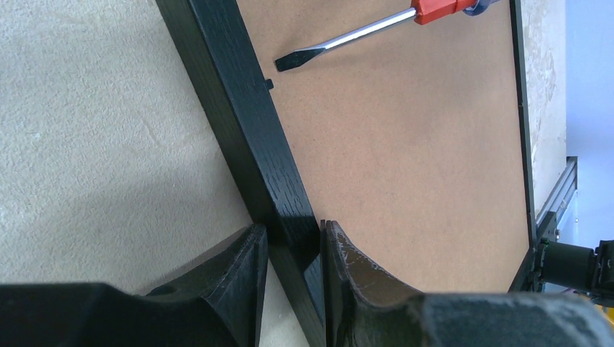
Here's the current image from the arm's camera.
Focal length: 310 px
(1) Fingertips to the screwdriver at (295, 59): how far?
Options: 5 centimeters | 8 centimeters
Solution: 8 centimeters
